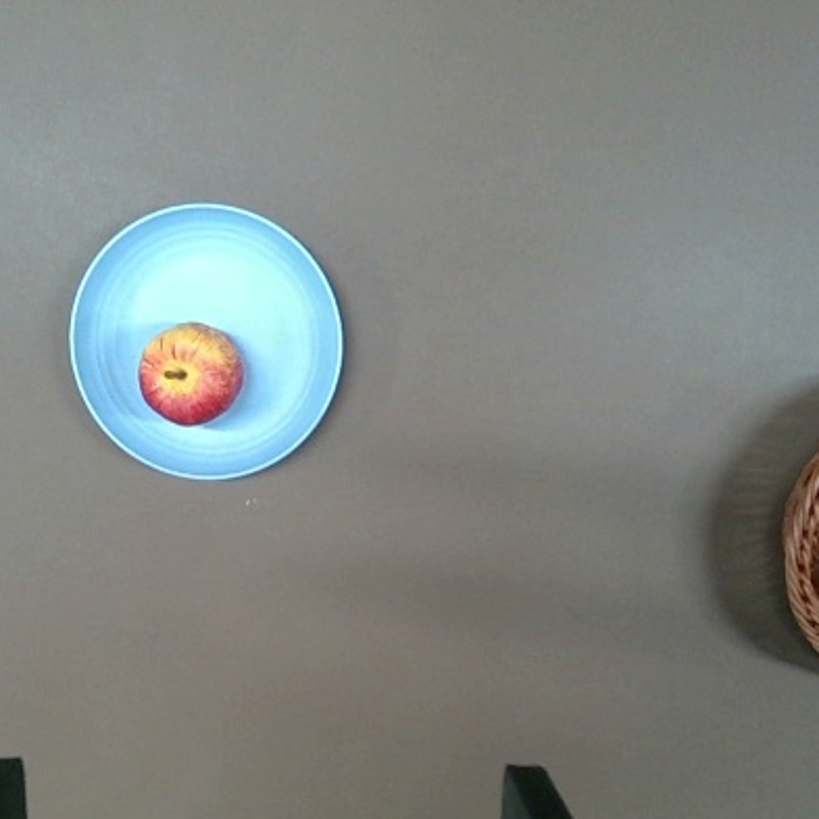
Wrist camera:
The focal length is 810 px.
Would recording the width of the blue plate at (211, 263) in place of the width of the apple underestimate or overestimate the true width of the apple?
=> overestimate
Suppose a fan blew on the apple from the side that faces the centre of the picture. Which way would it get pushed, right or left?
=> left
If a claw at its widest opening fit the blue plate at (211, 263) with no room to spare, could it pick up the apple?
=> yes
